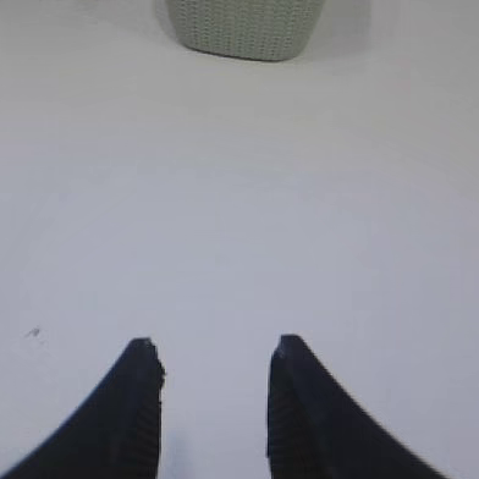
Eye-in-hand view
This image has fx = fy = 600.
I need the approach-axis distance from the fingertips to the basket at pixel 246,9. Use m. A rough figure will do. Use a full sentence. To be level with the basket at pixel 246,9, the gripper must still advance 0.44 m.
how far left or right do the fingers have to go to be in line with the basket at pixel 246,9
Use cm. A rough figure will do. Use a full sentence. Measured sideways from the fingers, the position of the basket at pixel 246,9 is 4 cm to the right.
